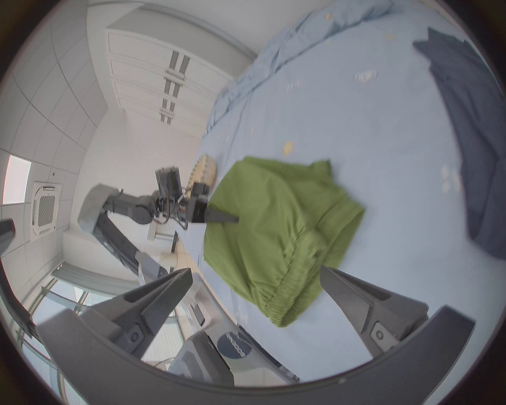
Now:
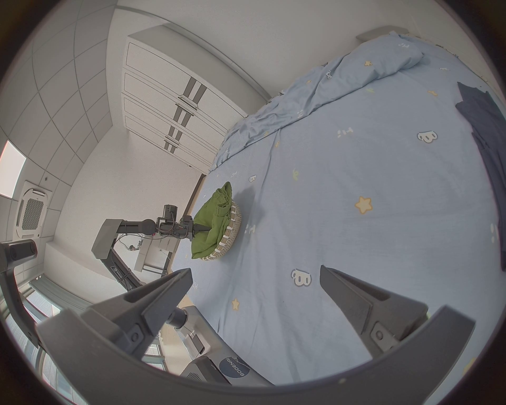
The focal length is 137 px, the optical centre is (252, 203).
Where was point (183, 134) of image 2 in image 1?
[176, 105]
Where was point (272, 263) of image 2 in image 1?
hidden
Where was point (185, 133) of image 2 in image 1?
[177, 103]
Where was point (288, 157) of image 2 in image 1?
[251, 116]
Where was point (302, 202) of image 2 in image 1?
[251, 152]
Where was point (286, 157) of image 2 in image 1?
[250, 115]
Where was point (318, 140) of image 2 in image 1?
[273, 96]
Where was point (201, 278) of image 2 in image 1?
[191, 227]
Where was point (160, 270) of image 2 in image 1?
[171, 237]
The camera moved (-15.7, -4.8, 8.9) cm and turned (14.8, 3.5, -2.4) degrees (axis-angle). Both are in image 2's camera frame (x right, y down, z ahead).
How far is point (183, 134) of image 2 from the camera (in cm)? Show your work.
In image 1: (176, 105)
Lens distortion: too large to triangulate
Depth ≈ 161.0 cm
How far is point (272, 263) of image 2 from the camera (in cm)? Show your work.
In image 1: hidden, so can't triangulate
Depth ≈ 33.2 cm
